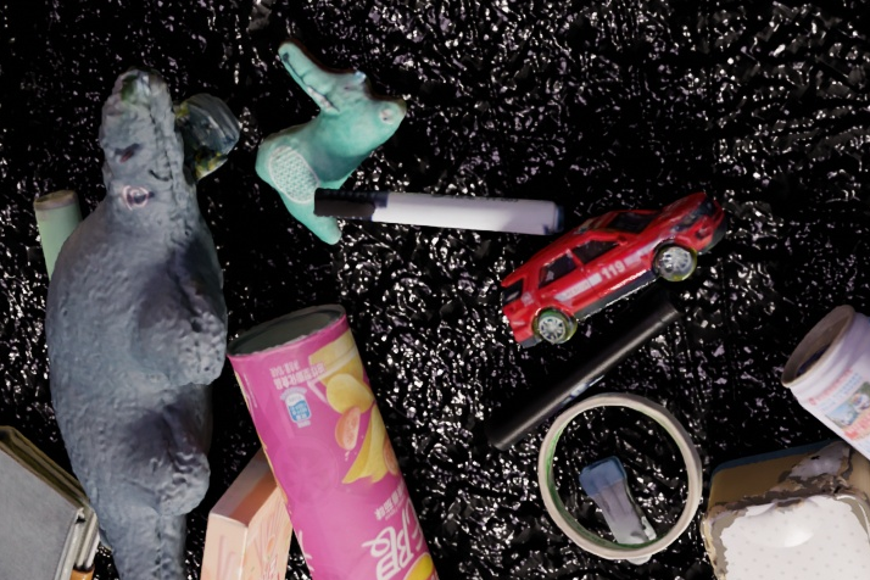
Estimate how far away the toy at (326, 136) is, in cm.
59.2
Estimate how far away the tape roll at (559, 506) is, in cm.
58.9
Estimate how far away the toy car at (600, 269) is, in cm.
54.8
